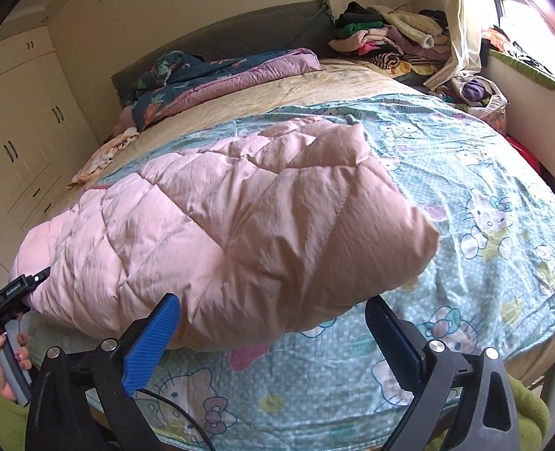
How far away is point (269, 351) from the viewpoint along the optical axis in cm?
18.0

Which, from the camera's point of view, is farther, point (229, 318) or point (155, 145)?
point (155, 145)

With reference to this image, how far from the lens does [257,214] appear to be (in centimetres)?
13.1

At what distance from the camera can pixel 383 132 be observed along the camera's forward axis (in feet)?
1.253

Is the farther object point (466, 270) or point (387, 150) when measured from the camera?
point (387, 150)

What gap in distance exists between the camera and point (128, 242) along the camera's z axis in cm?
16.6

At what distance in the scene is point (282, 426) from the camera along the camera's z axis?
0.131 metres

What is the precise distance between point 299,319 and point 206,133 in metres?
0.640

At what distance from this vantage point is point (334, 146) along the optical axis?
5.48 inches

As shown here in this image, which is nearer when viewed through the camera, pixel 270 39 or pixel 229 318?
pixel 229 318

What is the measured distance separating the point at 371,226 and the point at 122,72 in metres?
2.538

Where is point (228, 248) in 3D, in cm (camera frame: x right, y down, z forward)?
(-3.1, 1.5, 14.3)

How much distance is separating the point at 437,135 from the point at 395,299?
1.198 feet

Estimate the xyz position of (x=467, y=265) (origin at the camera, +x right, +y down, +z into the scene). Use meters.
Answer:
(0.189, 0.037, 0.168)

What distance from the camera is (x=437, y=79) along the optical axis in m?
1.016

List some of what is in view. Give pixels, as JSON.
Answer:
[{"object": "puffy pink quilted jacket", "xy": [237, 227]}, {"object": "pale blue cartoon-cat sheet", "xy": [480, 197]}]

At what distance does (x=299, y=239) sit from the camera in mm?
110

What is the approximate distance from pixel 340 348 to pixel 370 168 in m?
0.142
